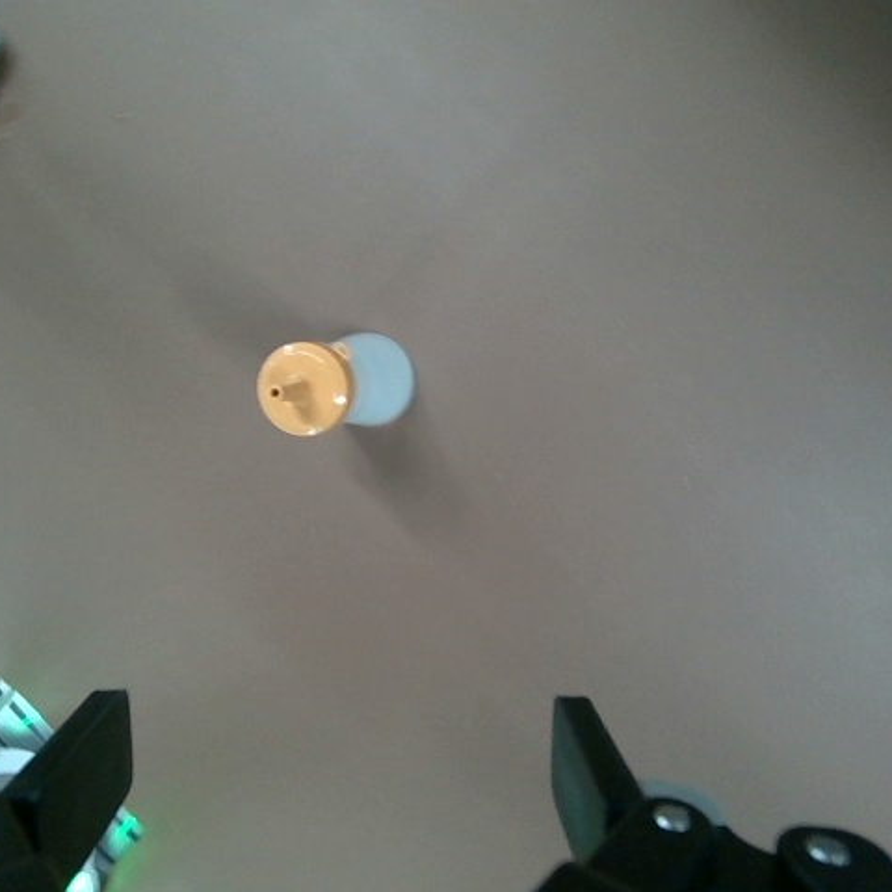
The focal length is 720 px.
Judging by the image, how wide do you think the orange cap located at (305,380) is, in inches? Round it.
2 inches.
